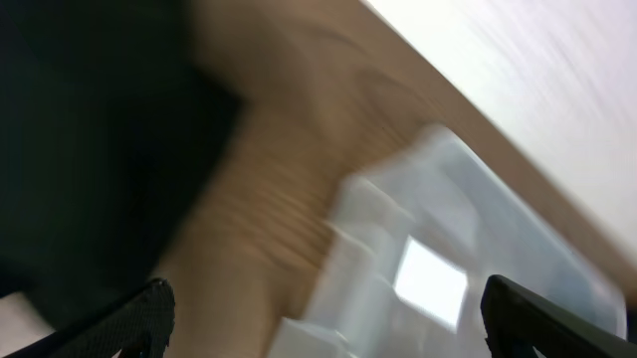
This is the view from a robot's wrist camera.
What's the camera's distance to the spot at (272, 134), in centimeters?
33.4 centimeters
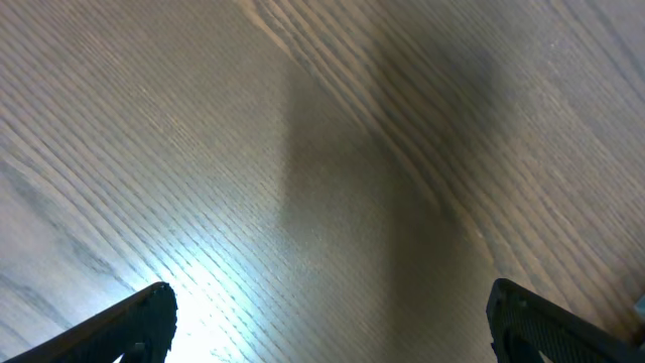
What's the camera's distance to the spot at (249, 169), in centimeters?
23.2 centimeters
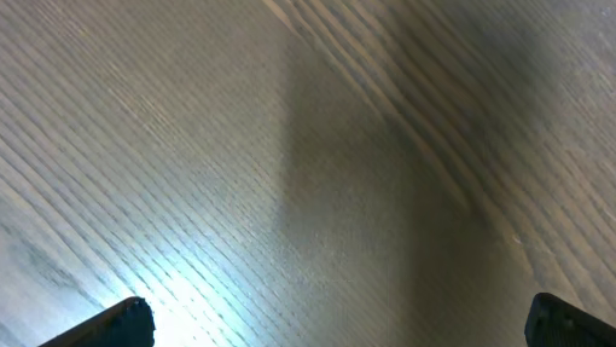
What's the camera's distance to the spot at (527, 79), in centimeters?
25.3 centimeters
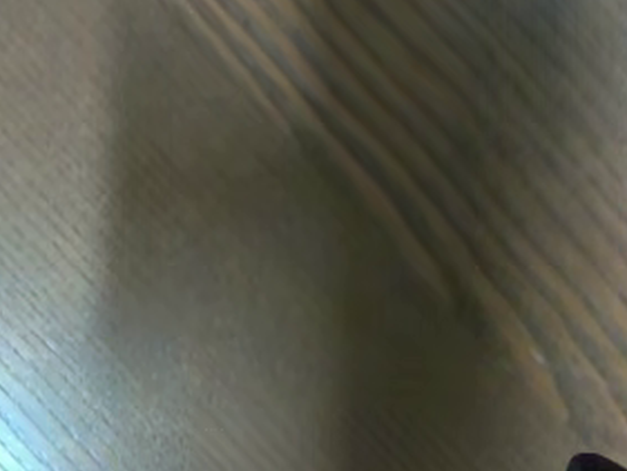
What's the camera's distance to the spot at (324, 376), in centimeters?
24.6 centimeters
